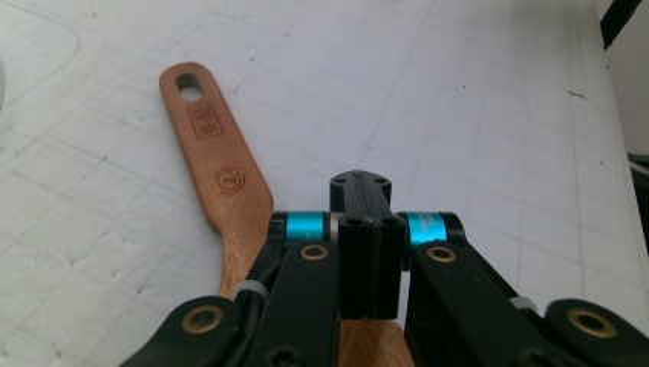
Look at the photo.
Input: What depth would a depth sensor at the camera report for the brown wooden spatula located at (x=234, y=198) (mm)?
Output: around 120 millimetres
